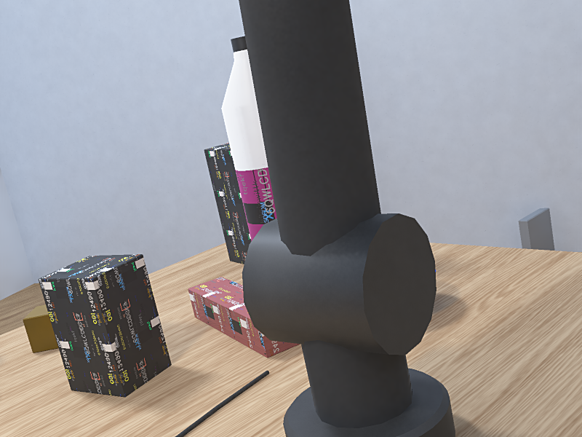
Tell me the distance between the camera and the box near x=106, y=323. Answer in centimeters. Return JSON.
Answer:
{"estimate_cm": 67.5}
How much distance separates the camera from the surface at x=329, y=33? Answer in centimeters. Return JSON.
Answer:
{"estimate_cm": 43.5}
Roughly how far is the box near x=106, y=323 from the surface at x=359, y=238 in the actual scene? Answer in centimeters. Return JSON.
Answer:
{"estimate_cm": 32.6}
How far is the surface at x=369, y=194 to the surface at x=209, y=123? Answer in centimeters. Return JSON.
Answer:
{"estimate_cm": 371.5}
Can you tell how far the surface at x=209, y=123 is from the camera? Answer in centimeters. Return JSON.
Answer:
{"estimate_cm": 410.3}
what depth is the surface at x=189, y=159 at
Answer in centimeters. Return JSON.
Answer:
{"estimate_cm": 422.9}
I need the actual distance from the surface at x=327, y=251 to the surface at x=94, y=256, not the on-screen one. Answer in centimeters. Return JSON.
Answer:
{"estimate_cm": 37.5}
